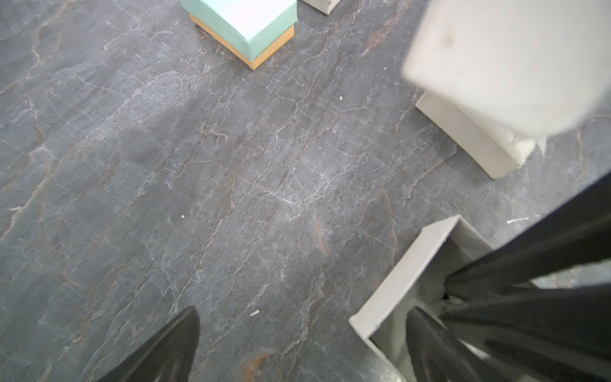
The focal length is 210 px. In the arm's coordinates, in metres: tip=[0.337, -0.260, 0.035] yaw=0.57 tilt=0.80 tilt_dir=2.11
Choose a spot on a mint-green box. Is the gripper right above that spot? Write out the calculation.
Mint-green box: pixel (244, 26)
Where the gripper would land: (302, 303)
Offset right in the image ≈ -0.039 m
Offset up in the image ≈ 0.165 m
Image right, in the arm's axes = (cos(yaw), sin(yaw)) = (cos(0.57), sin(0.57)) = (0.842, 0.540)
Image up, in the arm's axes = (-sin(yaw), cos(yaw)) = (-0.540, 0.842)
Move = offset right × image right + offset up × image up = -0.039 × (0.842, 0.540) + 0.165 × (-0.540, 0.842) = (-0.122, 0.118) m
New position = tip + move = (0.337, -0.260) + (-0.122, 0.118) = (0.215, -0.142) m
Distance to move = √((-0.122)² + 0.118²) = 0.170 m
Lined up (within 0.02 m)? 0.170 ≥ 0.02, so no
